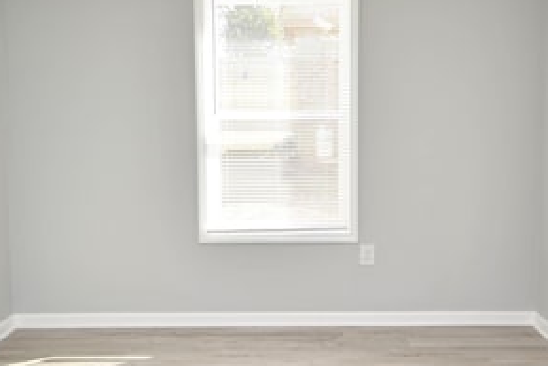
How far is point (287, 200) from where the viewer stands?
390cm

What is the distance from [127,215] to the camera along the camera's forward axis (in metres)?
3.98

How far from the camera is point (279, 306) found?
13.1 feet

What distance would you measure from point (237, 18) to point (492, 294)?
2325 mm

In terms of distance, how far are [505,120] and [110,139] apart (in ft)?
7.98

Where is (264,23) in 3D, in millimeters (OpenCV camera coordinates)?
(-50, -965, 3780)

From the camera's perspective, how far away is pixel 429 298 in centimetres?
390

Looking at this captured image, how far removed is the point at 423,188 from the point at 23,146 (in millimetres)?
2488

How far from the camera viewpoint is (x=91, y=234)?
400cm

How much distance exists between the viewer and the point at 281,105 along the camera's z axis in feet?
12.6

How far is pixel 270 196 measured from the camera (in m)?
3.91

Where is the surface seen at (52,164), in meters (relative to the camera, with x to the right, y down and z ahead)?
(-1.36, -0.12, 3.97)

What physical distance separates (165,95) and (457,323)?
2.30m

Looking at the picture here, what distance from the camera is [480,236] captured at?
3.83 m

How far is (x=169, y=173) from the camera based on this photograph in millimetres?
3931

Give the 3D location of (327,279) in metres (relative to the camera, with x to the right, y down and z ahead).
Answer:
(0.34, 0.61, 3.94)

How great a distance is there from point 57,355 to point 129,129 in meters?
1.37

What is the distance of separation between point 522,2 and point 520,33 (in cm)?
18
